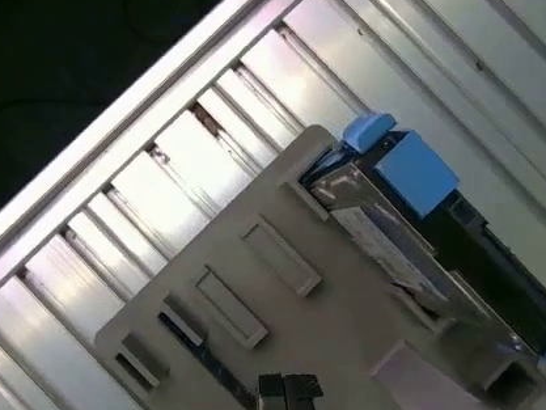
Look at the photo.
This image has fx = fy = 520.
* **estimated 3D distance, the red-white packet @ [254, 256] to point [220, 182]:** not in the image
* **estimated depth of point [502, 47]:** 34.8 cm
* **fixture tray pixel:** [267, 316]
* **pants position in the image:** not found
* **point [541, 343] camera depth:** 19.1 cm
